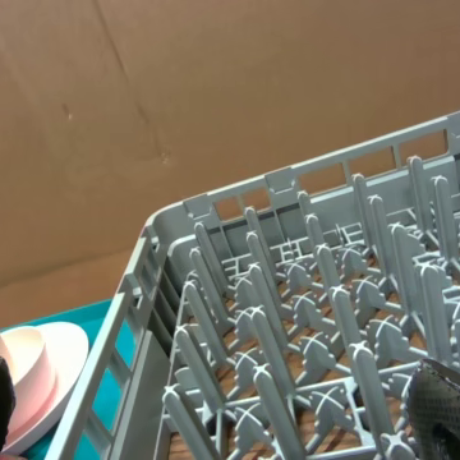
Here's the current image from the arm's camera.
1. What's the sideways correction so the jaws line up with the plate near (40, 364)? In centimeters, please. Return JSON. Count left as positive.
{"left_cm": 15.9}
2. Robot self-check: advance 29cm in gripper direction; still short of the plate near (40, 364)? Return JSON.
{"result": false}
